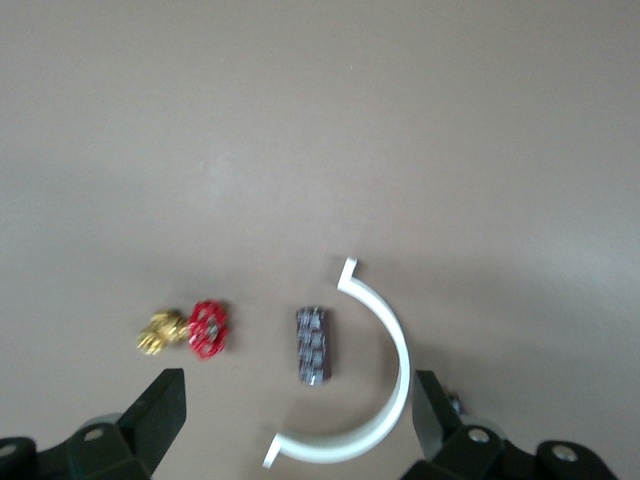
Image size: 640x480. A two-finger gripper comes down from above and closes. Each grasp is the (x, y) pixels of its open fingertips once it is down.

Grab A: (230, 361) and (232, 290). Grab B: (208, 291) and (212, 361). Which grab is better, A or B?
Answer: B

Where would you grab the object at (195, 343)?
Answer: [[209, 364], [215, 288]]

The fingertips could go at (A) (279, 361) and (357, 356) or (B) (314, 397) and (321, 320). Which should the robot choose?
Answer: A

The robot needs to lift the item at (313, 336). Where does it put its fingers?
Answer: [[290, 343], [342, 341]]

